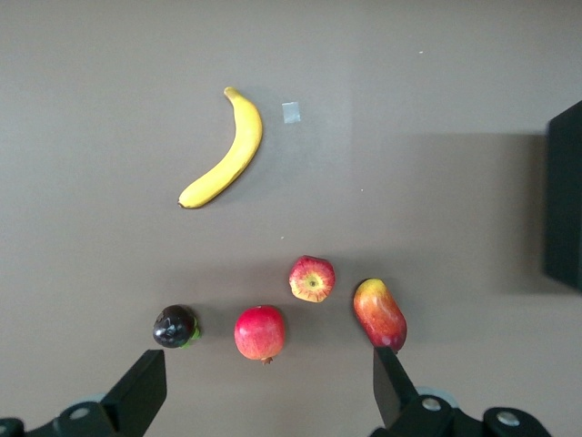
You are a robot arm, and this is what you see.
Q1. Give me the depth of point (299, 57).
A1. 52.7 cm.

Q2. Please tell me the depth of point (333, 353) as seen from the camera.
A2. 57.9 cm.

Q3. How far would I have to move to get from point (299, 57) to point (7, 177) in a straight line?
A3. 48.5 cm.

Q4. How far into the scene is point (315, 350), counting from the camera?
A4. 57.8 cm.

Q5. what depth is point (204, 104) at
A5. 53.3 cm.

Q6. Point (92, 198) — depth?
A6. 54.6 cm.

